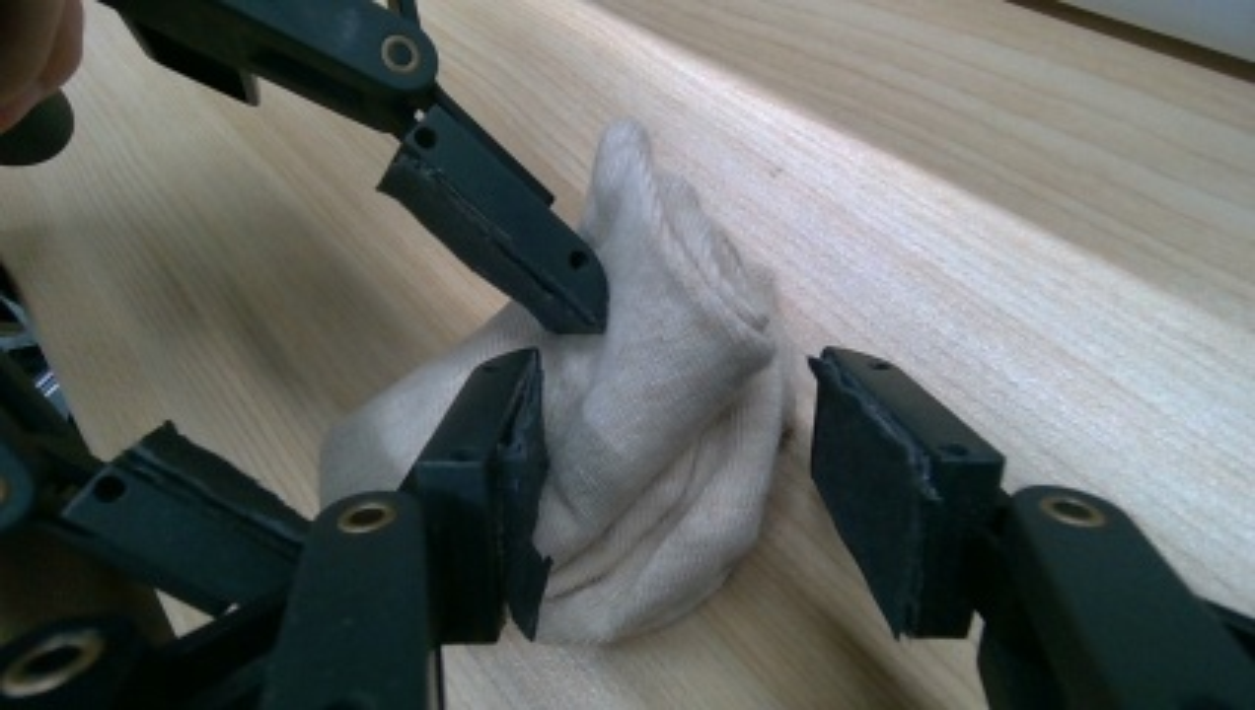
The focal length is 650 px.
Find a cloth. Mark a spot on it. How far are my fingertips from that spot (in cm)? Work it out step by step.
Where the fingertips would meet: pixel (677, 392), depth: about 11.2 cm
Cloth: pixel (664, 389), depth: about 8.5 cm
Ahead = object depth - fingertip depth = 8.5 - 11.2 = -2.7 cm
Right of the fingertips: about -0.4 cm
Down from the fingertips: about -0.2 cm
Total distance = sqrt(ahead^2 + right^2 + down^2) = sqrt((-2.7)^2 + (-0.4)^2 + (-0.2)^2) = 2.7 cm
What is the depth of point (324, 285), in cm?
16.2
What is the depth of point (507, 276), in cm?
9.8
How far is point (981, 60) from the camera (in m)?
0.14
